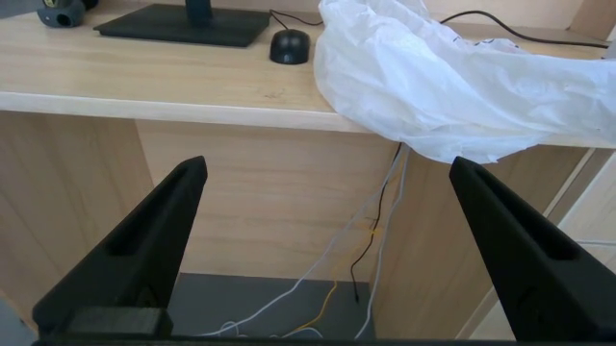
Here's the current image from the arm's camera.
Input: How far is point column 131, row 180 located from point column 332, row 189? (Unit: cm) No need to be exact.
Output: ~55 cm
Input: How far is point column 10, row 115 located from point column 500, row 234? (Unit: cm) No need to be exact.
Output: ~69 cm
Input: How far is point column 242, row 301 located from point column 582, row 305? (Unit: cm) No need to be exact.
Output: ~113 cm
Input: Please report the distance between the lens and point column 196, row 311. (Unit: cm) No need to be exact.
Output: ~105 cm
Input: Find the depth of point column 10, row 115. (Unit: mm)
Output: ~497 mm
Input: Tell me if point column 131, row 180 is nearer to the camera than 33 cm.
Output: no
